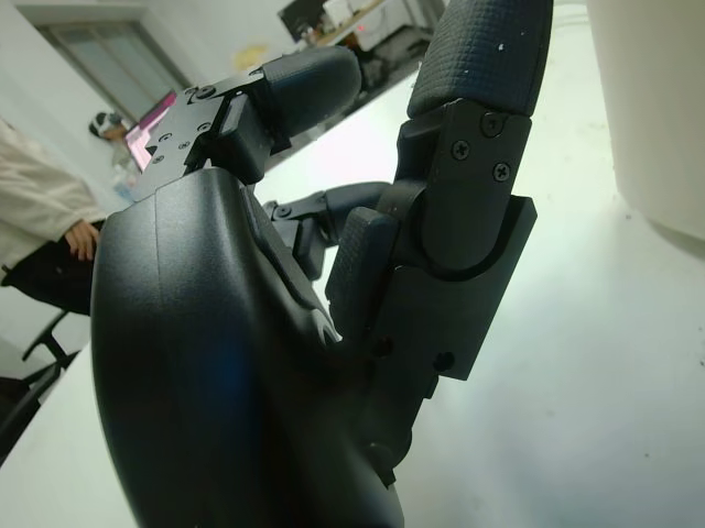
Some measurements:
How much is the distance from the surface at 458,408 to the surface at 500,483? Report lengths in cm. Answer: 2.9
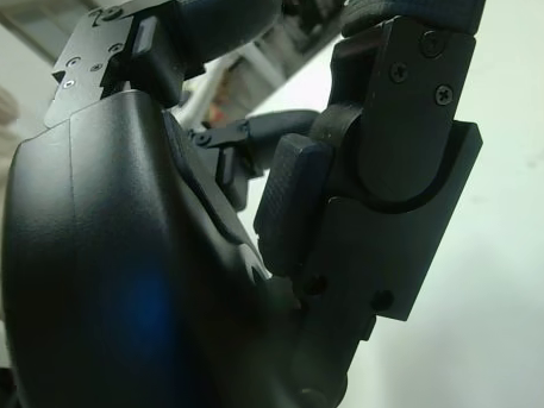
How much is the distance from the surface at 530,237 to the surface at 526,248? Report lengths in cm. Answer: 0.5
